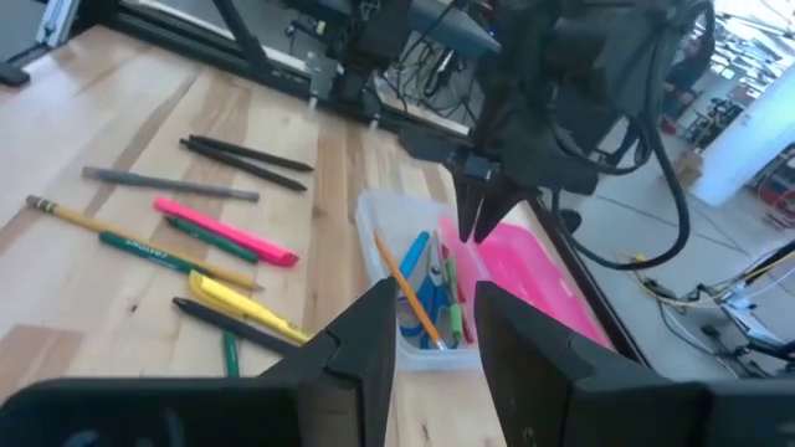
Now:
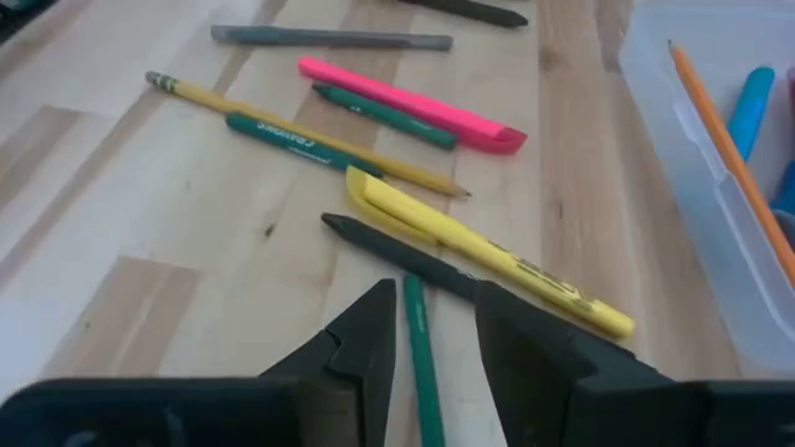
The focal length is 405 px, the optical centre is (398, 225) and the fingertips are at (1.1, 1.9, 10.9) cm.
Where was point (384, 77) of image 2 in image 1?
[213, 215]
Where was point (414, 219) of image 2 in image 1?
[232, 302]
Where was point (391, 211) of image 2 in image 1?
[218, 297]
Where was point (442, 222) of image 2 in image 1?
[249, 304]
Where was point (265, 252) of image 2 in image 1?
[131, 321]
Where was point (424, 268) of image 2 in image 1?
[236, 329]
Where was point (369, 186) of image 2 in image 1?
[204, 283]
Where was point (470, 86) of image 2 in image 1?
[269, 225]
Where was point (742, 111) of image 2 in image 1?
[410, 252]
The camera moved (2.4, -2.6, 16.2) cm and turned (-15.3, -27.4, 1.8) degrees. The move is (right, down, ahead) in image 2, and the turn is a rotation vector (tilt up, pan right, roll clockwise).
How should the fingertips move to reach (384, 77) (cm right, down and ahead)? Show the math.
In image 1: (213, 215)
Lens distortion: small
Corrected for the turn = (213, 215) rotated by (15.3, 27.4, -1.8) degrees = (414, 110)
Disparity in y = 110 - 77 = 33 px
Pixels from centre = 110 - 225 = -115 px
Depth = (focal length * move down - pixels from centre * move ahead) / disparity = (405 * (-2.6) - (-115) * 16.2) / 33 = (-1053 - (-1863)) / 33 = 810 / 33 = 24.5 cm
Right of the camera = (x - centre x) * depth / focal length = (384 - 398) * 24.5 / 405 = -0.8 cm
Down from the camera = (y - centre y) * depth / focal length = (77 - 225) * 24.5 / 405 = -9.0 cm
From the fingertips = (right, down, depth) - fingertips = (-0.8, -9.0, 24.5) - (1.1, 1.9, 10.9) = (-1.9, -10.9, 13.6) cm
Would the fingertips close on that exact spot? no
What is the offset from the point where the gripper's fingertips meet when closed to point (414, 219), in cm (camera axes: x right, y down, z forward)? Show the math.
In image 1: (232, 302)
Lens distortion: small
Corrected for the turn = (232, 302) rotated by (15.3, 27.4, -1.8) degrees = (437, 191)
Disparity in y = 191 - 219 = -28 px
Pixels from centre = 191 - 225 = -34 px
Depth = (focal length * move down - pixels from centre * move ahead) / disparity = (405 * (-2.6) - (-34) * 16.2) / (-28) = (-1053 - (-550.8)) / (-28) = -502.2 / (-28) = 17.9 cm
Right of the camera = (x - centre x) * depth / focal length = (414 - 398) * 17.9 / 405 = 0.7 cm
Down from the camera = (y - centre y) * depth / focal length = (219 - 225) * 17.9 / 405 = -0.3 cm
From the fingertips = (right, down, depth) - fingertips = (0.7, -0.3, 17.9) - (1.1, 1.9, 10.9) = (-0.4, -2.2, 7.0) cm
Would the fingertips close on that exact spot? no
